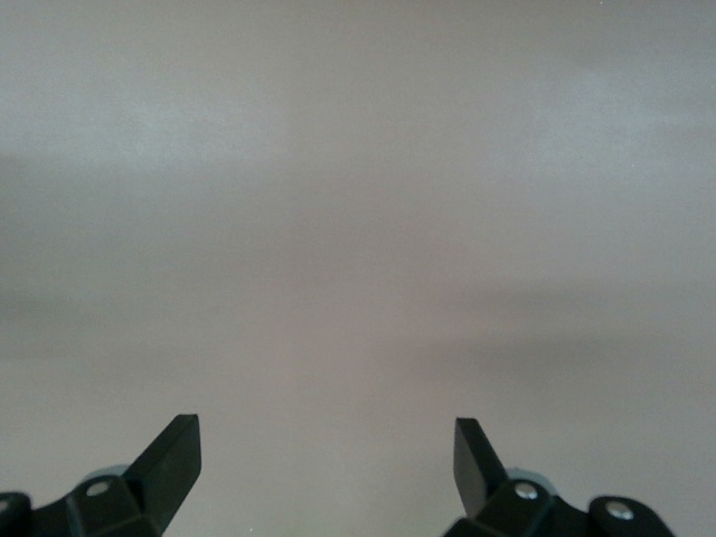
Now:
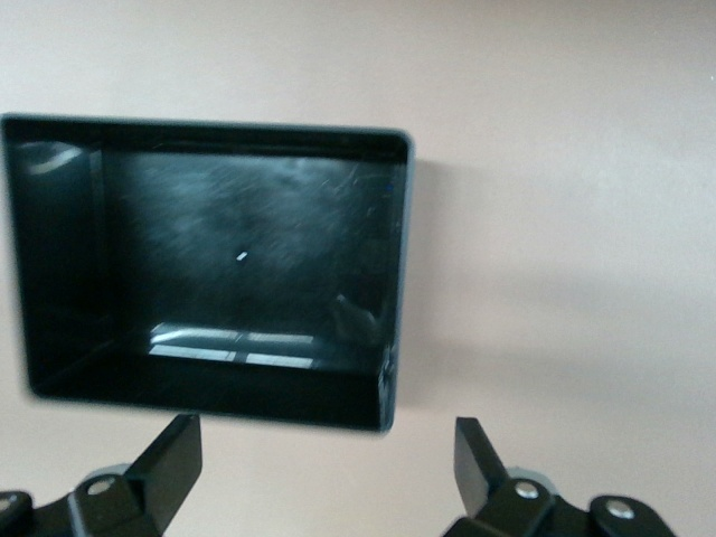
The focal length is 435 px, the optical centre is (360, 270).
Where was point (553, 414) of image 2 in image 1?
[532, 282]
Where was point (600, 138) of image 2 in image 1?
[530, 58]
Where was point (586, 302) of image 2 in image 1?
[542, 188]
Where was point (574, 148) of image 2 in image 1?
[512, 69]
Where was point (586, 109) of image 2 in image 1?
[517, 37]
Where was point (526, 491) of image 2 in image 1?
on the gripper
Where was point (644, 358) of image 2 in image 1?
[592, 225]
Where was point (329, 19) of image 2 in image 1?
out of view
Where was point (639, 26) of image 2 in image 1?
out of view
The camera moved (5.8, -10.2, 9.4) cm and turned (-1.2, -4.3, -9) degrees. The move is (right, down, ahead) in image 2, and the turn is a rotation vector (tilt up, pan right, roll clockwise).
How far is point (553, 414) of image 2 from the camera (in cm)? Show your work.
In image 1: (532, 282)
Lens distortion: small
Without the rotation = (532, 282) rotated by (1.2, 4.3, 9) degrees = (567, 303)
Parallax in y = 303 - 414 = -111 px
Pixels from centre = 303 - 270 = 33 px
Depth = (focal length * move down - pixels from centre * move ahead) / parallax = (435 * (-10.2) - 33 * 9.4) / (-111) = (-4437 - 310.2) / (-111) = -4747.2 / (-111) = 42.8 cm
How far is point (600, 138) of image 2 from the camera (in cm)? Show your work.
In image 1: (530, 58)
Lens distortion: small
Without the rotation = (530, 58) rotated by (1.2, 4.3, 9) degrees = (604, 72)
Parallax in y = 72 - 138 = -66 px
Pixels from centre = 72 - 270 = -198 px
Depth = (focal length * move down - pixels from centre * move ahead) / parallax = (435 * (-10.2) - (-198) * 9.4) / (-66) = (-4437 - (-1861.2)) / (-66) = -2575.8 / (-66) = 39.0 cm
